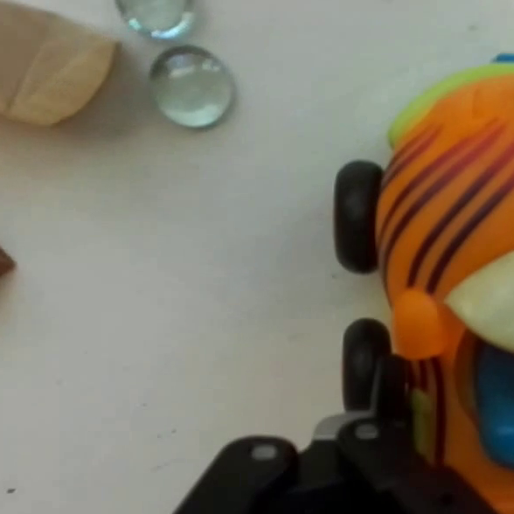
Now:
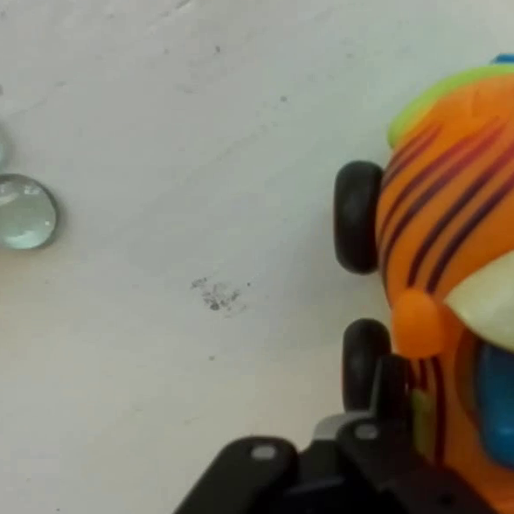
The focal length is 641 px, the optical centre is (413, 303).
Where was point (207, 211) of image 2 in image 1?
[373, 126]
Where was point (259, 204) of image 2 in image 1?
hidden
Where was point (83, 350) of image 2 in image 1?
[216, 243]
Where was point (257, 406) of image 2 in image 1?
hidden
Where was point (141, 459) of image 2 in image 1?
[241, 367]
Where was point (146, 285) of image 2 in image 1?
[295, 189]
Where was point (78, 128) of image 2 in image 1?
[274, 14]
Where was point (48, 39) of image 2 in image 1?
out of view
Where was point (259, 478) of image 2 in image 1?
on the gripper
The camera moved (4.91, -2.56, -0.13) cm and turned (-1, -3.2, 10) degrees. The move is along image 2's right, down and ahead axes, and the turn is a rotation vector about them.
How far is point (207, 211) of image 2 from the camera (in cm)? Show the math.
Match in image 1: (373, 126)
Lens distortion: small
With the camera's turn undone = (373, 126) rotated by (1, 3.2, -10) degrees = (377, 121)
Shift in x = 377 − 207 = 170 px
Pixels from centre = 377 − 413 = -36 px
Depth = (focal length × move right − pixels from centre × move ahead) ÷ shift = (641 × 4.91 − (-36) × (-0.13)) ÷ 170 = (3147.31 − 4.68) ÷ 170 = 3142.63 ÷ 170 = 18.5 cm
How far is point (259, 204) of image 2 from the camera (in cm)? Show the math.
Match in image 1: hidden, so can't triangulate
Estimated depth ≈ 18.6 cm
